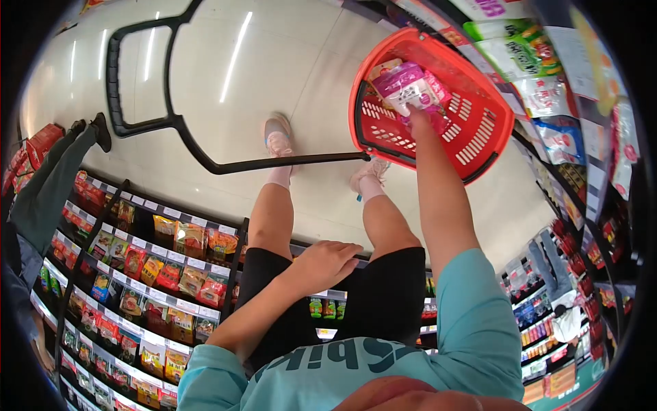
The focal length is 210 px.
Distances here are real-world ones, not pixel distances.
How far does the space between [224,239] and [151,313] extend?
59.7 centimetres

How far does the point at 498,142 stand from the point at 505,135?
33 mm

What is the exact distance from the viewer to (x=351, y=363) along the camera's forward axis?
8.77 inches

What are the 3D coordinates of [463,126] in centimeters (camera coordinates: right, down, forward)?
(48.2, -29.6, 57.4)

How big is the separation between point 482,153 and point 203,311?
48.41 inches

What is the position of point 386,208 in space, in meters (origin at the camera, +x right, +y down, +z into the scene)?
(0.201, -0.009, 0.670)

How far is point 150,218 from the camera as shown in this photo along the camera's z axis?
3.023 feet

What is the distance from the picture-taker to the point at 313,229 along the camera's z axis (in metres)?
1.290

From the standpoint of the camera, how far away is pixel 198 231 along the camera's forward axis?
99.1 centimetres

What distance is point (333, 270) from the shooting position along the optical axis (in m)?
0.348

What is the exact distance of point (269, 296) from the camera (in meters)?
0.328

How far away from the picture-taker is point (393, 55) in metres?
0.504

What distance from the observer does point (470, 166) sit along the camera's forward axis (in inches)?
21.14

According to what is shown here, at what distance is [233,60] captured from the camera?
237.9cm

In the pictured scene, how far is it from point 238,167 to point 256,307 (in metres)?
0.236

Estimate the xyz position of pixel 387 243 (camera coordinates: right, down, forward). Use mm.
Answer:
(165, 85, 541)

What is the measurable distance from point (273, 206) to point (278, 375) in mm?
461

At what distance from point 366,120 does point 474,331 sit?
547 mm
